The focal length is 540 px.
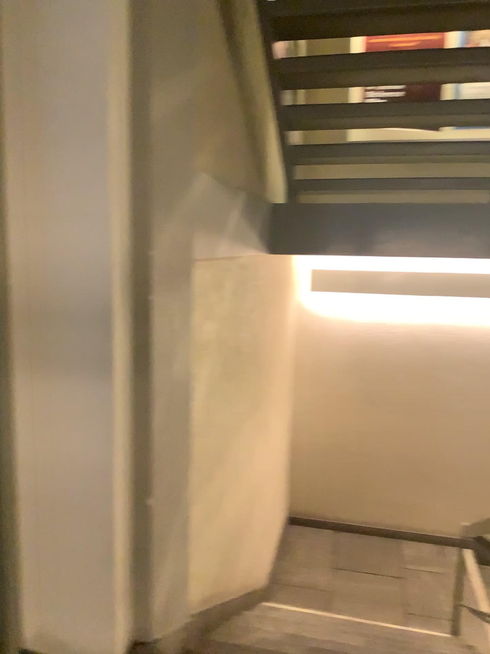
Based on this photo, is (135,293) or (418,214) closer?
(135,293)

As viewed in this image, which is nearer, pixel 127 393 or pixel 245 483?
pixel 127 393

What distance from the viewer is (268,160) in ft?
11.0

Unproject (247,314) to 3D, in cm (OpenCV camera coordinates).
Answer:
(2, -3, 327)

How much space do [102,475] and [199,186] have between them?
1108 mm

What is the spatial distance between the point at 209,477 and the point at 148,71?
1764 millimetres

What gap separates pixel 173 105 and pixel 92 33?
0.32m

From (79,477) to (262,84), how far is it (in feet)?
7.27

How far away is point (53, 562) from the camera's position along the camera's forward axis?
6.12ft

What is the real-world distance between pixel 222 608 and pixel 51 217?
2292 mm

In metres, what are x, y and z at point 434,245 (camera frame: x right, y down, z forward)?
(1.27, -0.50, 3.64)

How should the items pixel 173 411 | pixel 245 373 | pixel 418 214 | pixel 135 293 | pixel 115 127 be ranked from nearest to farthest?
pixel 115 127
pixel 135 293
pixel 173 411
pixel 245 373
pixel 418 214

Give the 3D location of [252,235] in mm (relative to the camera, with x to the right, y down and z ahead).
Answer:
(48, -471, 3025)

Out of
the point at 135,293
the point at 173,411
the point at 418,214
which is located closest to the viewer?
the point at 135,293

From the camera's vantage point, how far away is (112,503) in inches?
69.1

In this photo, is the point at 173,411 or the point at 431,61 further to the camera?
the point at 431,61

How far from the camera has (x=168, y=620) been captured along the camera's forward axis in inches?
80.3

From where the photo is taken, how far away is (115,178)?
1624 millimetres

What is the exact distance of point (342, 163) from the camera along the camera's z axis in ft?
11.5

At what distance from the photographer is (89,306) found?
1698 millimetres

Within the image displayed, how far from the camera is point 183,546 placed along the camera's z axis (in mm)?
2102

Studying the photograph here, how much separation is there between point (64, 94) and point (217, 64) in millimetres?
1024

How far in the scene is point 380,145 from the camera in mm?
3303
